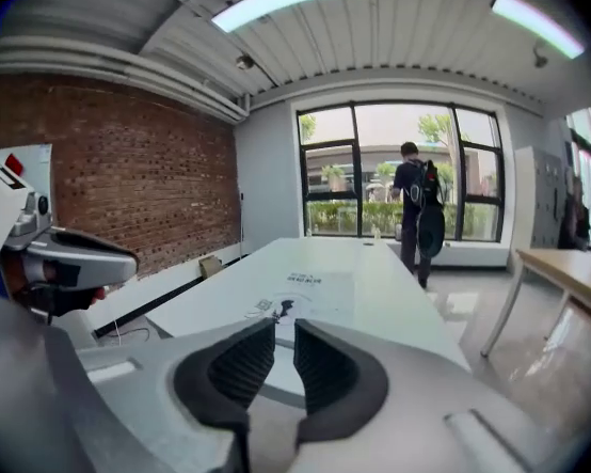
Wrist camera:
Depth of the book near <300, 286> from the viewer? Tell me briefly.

The estimated depth of the book near <300, 286> from the camera is 0.411 m.

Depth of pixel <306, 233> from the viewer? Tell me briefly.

The estimated depth of pixel <306, 233> from the camera is 2.880 m.

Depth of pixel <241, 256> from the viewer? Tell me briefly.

The estimated depth of pixel <241, 256> from the camera is 2.975 m.

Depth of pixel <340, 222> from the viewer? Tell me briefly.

The estimated depth of pixel <340, 222> from the camera is 2.697 m.

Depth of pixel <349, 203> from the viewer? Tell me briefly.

The estimated depth of pixel <349, 203> from the camera is 2.569 m.

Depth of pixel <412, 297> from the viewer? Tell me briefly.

The estimated depth of pixel <412, 297> from the camera is 0.321 m.

